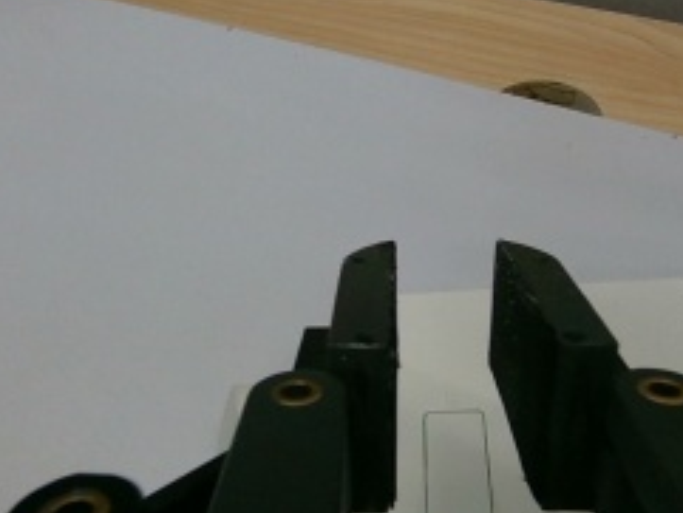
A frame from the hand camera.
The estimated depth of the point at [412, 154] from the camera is 22.7 cm.
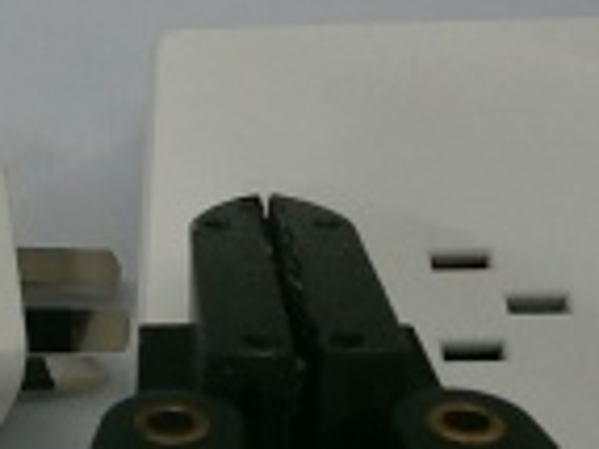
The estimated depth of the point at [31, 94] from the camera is 16.5 cm.
